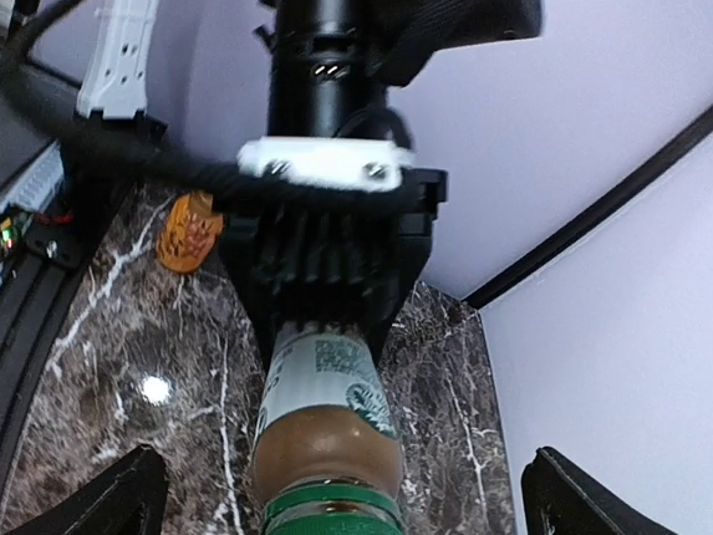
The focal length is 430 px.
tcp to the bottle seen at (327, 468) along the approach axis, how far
1.3 cm.

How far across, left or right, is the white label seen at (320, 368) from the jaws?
0.9 cm to the left.

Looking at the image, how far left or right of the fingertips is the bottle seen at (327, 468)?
0.5 cm to the left.

